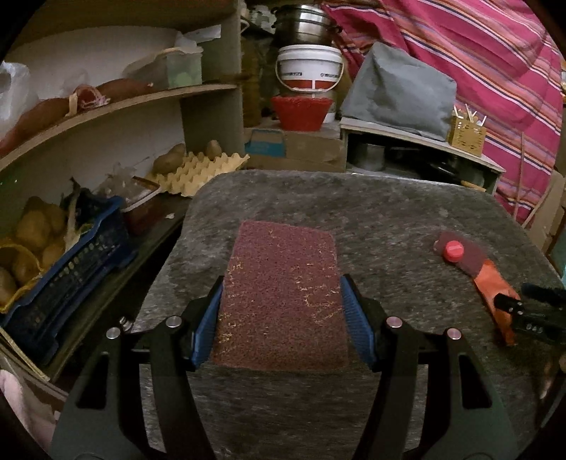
**Question:** How far back from the lens is point (154, 151)? Reply in plain English.
**Answer:** Close to 622mm.

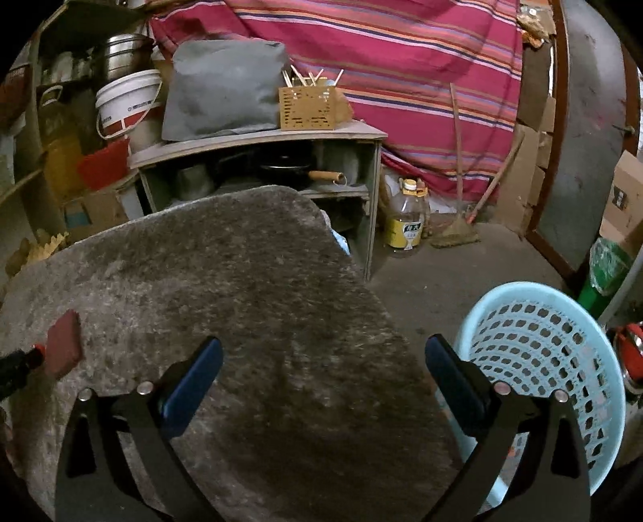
**Question:** How far back from the lens is point (300, 53)? Reply in plain English.
**Answer:** Close to 695mm.

